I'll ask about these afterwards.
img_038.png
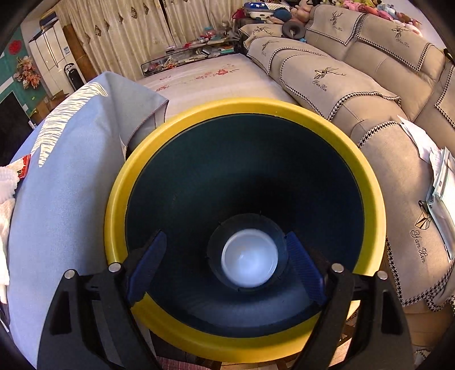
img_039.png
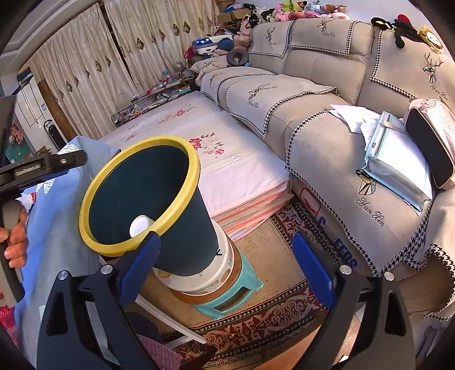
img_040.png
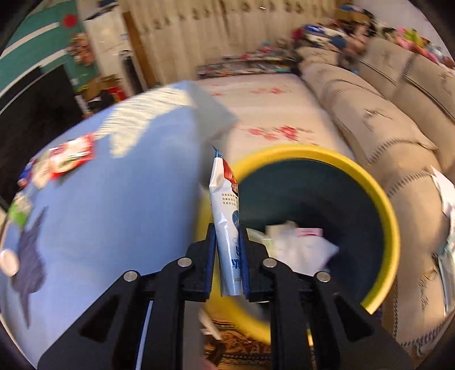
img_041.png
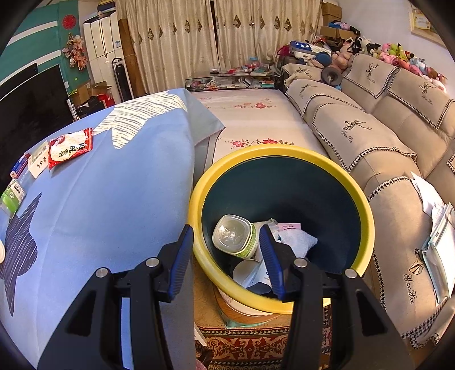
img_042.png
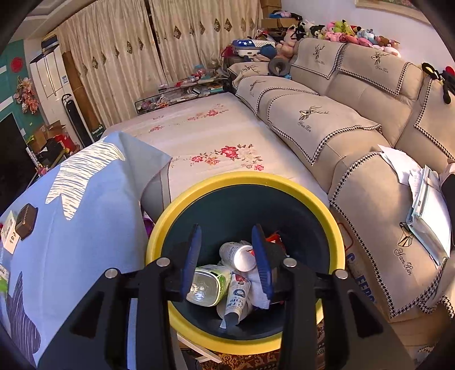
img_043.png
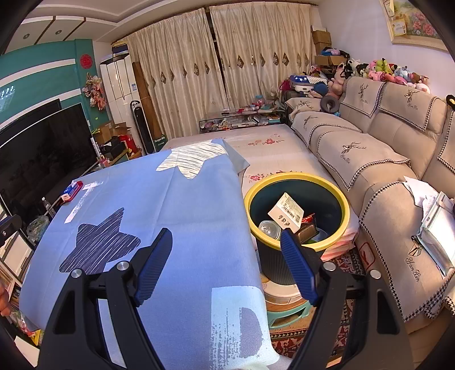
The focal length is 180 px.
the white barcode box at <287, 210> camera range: 363 millimetres
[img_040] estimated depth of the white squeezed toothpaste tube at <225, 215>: 110 millimetres
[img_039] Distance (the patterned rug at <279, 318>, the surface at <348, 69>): 1356 millimetres
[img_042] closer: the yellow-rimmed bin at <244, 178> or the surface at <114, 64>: the yellow-rimmed bin at <244, 178>
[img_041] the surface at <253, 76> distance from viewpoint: 2007 millimetres
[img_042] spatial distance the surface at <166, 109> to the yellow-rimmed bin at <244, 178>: 2094 millimetres
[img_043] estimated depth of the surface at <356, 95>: 1267 millimetres
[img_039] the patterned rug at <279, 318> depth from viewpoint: 559 millimetres
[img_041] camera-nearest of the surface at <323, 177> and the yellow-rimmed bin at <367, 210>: the yellow-rimmed bin at <367, 210>
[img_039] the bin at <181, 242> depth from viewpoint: 248 millimetres
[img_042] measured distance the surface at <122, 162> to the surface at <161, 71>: 2601 millimetres
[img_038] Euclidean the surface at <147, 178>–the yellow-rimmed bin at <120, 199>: 42 millimetres
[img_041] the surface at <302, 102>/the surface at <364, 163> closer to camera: the surface at <364, 163>
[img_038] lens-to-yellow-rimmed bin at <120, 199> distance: 135 millimetres
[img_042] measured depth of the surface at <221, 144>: 1197 millimetres
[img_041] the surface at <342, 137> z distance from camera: 764 millimetres
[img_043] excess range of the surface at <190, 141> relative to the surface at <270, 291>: 1952 millimetres
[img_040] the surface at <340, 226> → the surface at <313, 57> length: 1800 millimetres
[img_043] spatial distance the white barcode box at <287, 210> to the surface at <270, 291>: 255 millimetres
